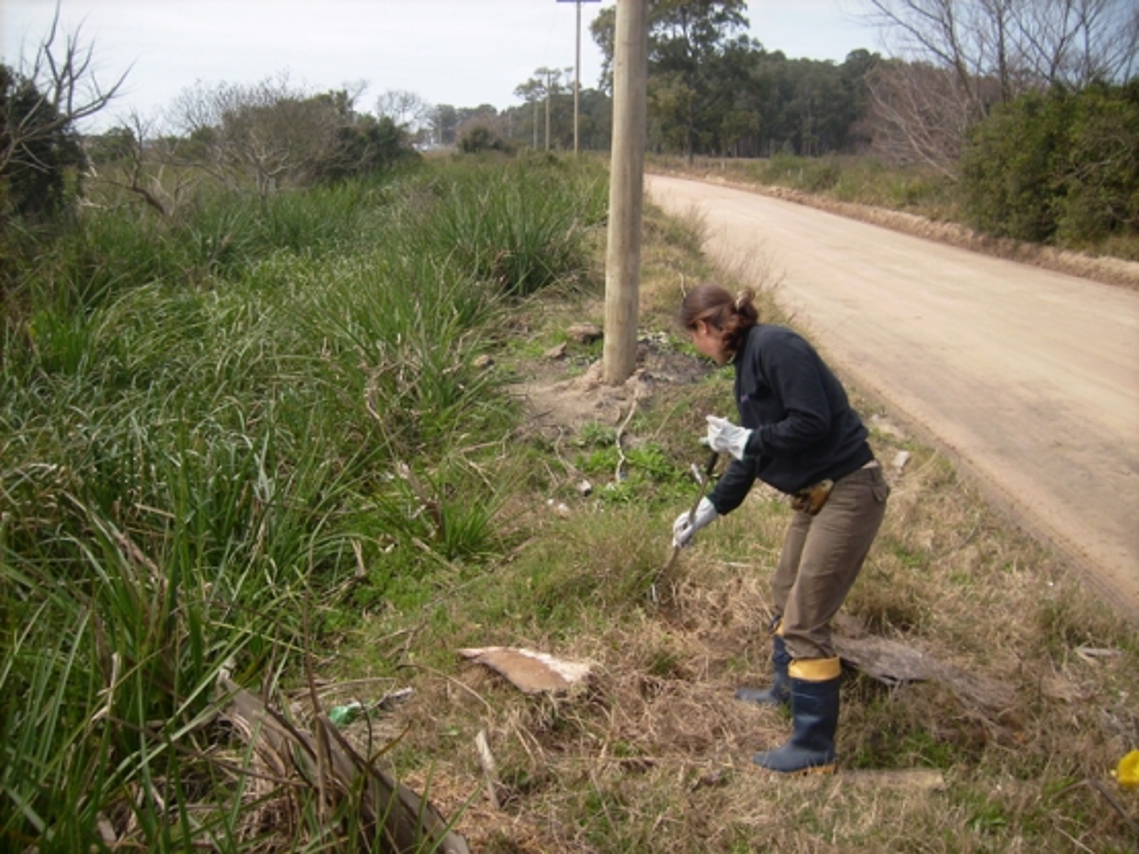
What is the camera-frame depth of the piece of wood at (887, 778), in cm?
310.9
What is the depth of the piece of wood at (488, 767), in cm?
307.6
